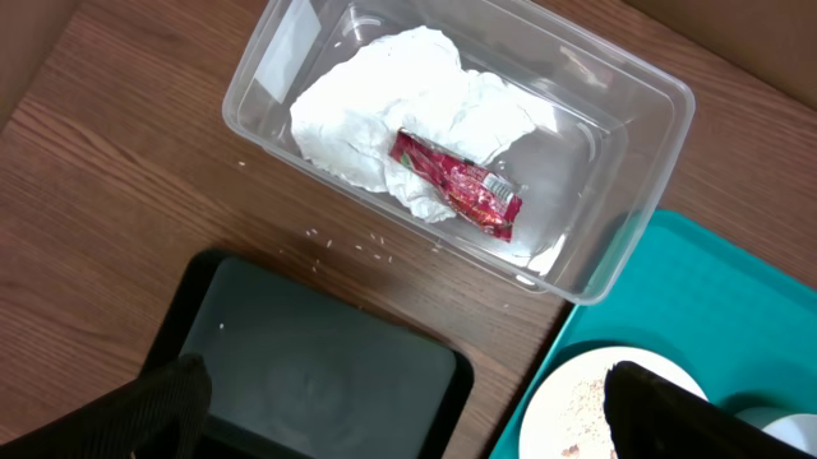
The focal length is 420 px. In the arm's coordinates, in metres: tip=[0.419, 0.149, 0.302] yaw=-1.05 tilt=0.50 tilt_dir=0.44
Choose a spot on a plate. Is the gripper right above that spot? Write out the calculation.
Plate: at (591, 361)
Spot straight below the gripper: (395, 279)
Error right in the picture ≈ 0.187 m
Error up in the picture ≈ -0.075 m
Picture right, in the arm's axes = (cos(yaw), sin(yaw)) = (cos(-1.05), sin(-1.05)) = (0.498, -0.867)
Picture up, in the arm's axes = (-sin(yaw), cos(yaw)) = (0.867, 0.498)
Move = error right × picture right + error up × picture up = 0.187 × (0.498, -0.867) + (-0.075) × (0.867, 0.498) = (0.028, -0.199) m
Target = tip + move = (0.419, 0.149) + (0.028, -0.199) = (0.447, -0.050) m
Distance to move = √(0.028² + (-0.199)²) = 0.201 m
Lined up (within 0.02 m)? 0.201 ≥ 0.02, so no
